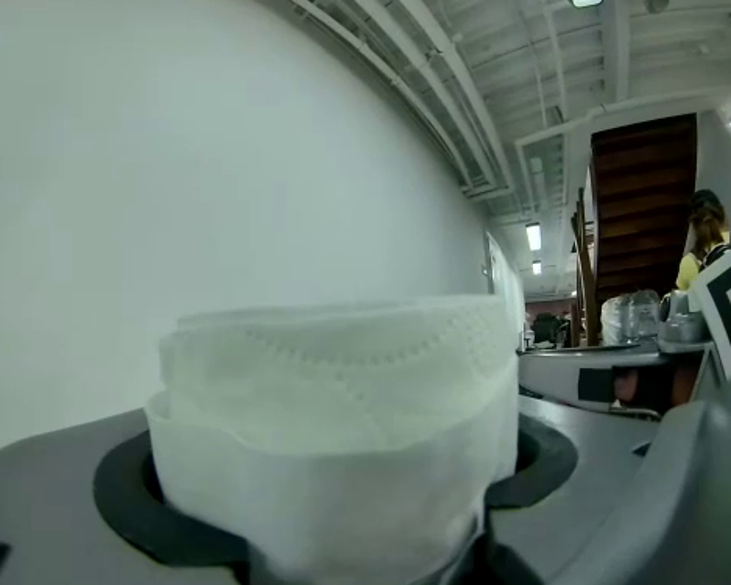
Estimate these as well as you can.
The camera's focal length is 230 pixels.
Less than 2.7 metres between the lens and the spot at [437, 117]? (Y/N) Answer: Y
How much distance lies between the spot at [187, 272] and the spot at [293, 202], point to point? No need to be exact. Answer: 0.41 metres
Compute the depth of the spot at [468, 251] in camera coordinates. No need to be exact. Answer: 2.25 metres
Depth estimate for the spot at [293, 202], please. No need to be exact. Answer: 0.73 metres
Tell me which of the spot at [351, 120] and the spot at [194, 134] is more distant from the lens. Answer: the spot at [351, 120]
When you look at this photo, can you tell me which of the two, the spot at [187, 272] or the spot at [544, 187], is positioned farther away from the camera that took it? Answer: the spot at [544, 187]
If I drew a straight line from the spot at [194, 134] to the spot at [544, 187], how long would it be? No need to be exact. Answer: 3.30 metres
